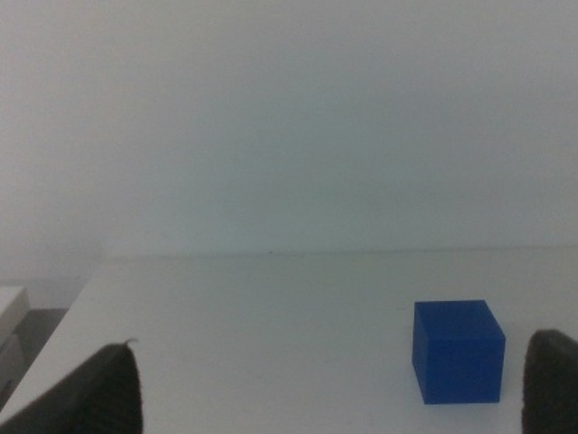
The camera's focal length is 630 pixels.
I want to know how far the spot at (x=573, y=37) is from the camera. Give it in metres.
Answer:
0.572 m.
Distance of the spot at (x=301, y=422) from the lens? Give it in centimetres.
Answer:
41.5 cm.
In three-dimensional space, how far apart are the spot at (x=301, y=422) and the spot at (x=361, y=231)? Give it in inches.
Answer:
10.6 in.
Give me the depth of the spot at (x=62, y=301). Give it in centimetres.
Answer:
68.6 cm.
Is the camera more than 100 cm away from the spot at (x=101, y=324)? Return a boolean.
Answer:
False
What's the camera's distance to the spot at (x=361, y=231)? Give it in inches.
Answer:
25.5 in.
